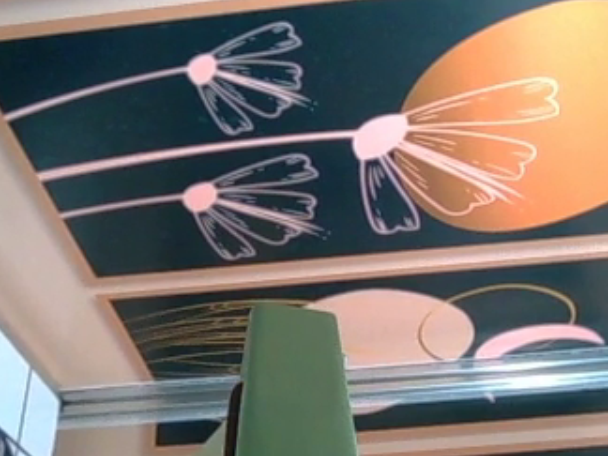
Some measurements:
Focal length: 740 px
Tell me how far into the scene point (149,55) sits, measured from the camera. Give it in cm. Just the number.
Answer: 54.9
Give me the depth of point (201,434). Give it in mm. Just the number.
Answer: 970
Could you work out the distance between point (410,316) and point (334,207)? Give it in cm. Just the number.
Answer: 22.9
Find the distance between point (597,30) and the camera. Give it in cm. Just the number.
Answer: 55.2
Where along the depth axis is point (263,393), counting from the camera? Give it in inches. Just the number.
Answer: 4.4
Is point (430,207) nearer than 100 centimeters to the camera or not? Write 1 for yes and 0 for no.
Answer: 1
